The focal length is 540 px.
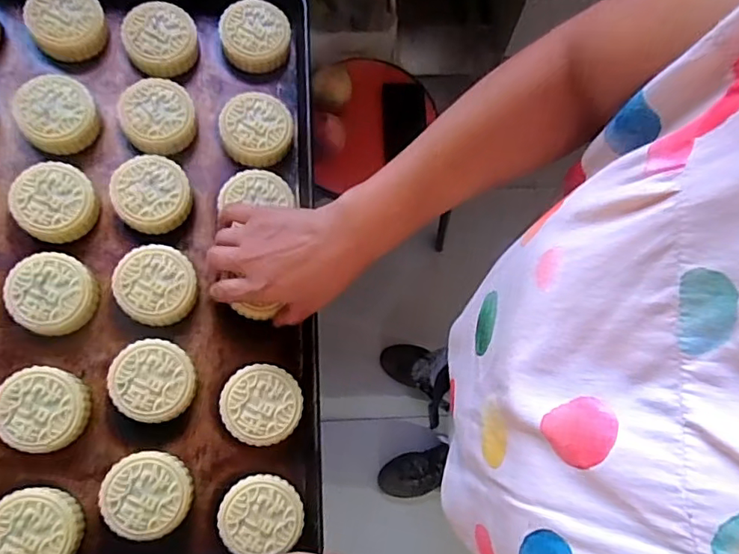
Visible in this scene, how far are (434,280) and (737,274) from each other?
111.3cm

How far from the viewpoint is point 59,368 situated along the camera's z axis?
47.7 cm

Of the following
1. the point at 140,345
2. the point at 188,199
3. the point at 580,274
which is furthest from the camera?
the point at 188,199

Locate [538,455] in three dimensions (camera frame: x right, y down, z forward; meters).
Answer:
(0.083, 0.089, 0.257)

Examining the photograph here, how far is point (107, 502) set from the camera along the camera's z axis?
428mm

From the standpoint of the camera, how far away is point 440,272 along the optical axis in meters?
1.312

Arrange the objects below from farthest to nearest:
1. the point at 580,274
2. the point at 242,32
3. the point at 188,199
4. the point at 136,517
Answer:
the point at 242,32 → the point at 188,199 → the point at 136,517 → the point at 580,274

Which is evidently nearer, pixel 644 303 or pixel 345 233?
pixel 644 303

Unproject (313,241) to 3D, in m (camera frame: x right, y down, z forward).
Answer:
(-0.045, -0.026, 0.432)

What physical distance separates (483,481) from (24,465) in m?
0.395

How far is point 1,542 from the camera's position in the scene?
40.7cm

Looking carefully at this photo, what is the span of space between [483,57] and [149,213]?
125.0 cm

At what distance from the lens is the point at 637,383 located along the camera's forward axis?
237 millimetres

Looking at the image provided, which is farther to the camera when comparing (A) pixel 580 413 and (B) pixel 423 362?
(B) pixel 423 362

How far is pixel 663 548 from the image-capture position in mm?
194

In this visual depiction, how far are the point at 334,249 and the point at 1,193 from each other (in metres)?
0.337

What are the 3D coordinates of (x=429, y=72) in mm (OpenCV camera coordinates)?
(163, -548, 1557)

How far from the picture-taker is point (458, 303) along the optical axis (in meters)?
1.329

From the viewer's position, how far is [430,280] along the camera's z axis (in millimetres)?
1321

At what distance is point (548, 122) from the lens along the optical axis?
381mm

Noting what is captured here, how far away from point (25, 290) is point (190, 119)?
0.722 feet

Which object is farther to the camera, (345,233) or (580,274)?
(345,233)

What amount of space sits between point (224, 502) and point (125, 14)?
1.631 feet
